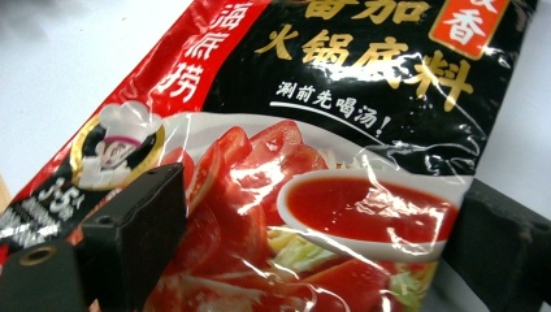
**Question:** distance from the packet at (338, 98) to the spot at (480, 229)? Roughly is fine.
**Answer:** 55 mm

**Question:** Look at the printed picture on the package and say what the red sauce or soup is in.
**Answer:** a white spoon or ladle

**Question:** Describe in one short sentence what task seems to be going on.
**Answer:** The gripper seems to be picking up or placing a packet of hotpot soup base.

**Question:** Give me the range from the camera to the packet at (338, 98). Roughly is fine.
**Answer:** 96 mm

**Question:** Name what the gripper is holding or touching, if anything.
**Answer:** a red and black food packet

